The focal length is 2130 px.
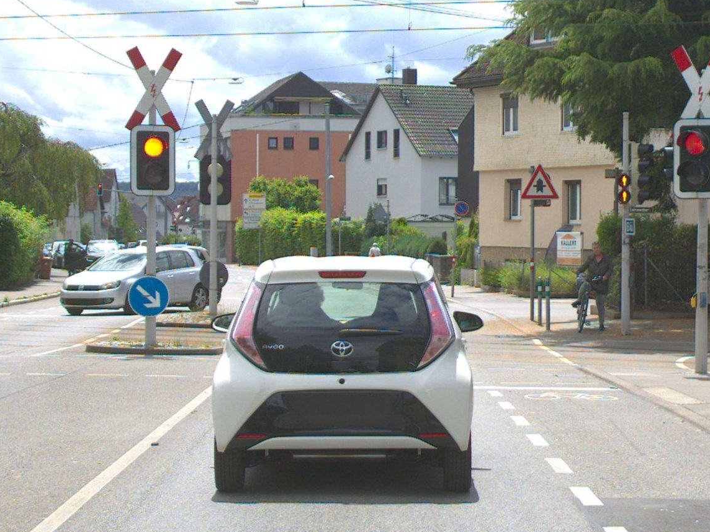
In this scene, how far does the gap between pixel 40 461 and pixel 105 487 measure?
179 centimetres

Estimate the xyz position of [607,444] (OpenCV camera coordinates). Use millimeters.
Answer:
(1995, 1399, 16727)

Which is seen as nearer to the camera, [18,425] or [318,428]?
[318,428]

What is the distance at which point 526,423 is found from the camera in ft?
62.3

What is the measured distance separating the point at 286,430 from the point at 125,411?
7.38m

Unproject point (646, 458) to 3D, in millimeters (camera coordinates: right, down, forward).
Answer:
(2157, 1419, 15703)

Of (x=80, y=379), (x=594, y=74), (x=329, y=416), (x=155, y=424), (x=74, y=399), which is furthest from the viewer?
(x=594, y=74)

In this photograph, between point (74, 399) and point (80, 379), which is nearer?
point (74, 399)

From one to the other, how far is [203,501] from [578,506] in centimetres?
226

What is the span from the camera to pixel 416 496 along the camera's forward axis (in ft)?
42.8

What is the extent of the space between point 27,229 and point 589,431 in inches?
2065

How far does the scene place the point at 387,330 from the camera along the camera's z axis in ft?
41.7

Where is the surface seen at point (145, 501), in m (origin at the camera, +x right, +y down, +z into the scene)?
(-1.25, 1.40, 12.71)

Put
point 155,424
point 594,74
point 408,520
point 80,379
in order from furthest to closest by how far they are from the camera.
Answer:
point 594,74 > point 80,379 > point 155,424 > point 408,520

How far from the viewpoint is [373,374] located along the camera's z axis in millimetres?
12681

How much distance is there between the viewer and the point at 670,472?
14.7 m

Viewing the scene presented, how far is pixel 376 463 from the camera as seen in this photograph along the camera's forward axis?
12.9 m

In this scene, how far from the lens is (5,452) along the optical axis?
15.8 metres

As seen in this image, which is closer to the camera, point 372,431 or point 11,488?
point 372,431

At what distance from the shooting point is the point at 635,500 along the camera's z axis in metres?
13.0

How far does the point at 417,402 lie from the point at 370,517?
0.80 meters

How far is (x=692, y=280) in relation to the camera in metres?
41.8

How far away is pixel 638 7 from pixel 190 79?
11.2 meters
